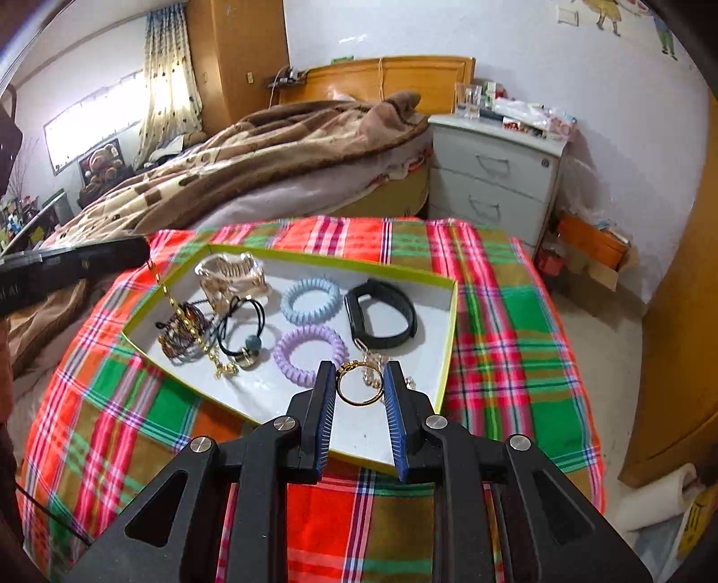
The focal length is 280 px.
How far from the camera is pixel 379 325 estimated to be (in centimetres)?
22.5

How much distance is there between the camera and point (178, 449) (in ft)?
0.497

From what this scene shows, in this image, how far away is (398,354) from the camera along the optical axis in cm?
20.3

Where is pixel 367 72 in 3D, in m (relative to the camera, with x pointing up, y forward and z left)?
(1.188, 1.072, -0.056)

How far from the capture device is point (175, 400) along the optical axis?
0.594 feet

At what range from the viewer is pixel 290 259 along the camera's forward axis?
0.261 m

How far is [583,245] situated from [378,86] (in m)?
1.181

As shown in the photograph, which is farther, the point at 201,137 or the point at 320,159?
the point at 201,137

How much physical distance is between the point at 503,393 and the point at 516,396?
0.011 metres

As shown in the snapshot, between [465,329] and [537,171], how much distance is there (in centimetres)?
62.8

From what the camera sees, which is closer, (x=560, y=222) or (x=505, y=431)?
(x=505, y=431)

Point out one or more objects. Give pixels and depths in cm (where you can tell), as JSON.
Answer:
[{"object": "black wristband", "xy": [382, 321], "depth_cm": 22.7}, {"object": "black hair tie", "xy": [240, 328]}, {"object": "lilac coil hair tie", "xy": [311, 354]}, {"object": "tray", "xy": [450, 323], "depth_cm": 19.3}, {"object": "bed", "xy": [269, 153], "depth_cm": 58.7}, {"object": "small gold chain bracelet", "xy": [375, 363]}]

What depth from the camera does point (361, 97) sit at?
1.190 meters

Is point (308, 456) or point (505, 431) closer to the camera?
point (308, 456)

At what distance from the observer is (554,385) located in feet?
0.545

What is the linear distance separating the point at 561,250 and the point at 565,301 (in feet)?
0.790

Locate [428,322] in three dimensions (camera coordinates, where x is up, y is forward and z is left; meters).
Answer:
(-0.017, 0.223, -0.059)

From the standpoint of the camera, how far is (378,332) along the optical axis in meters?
0.219
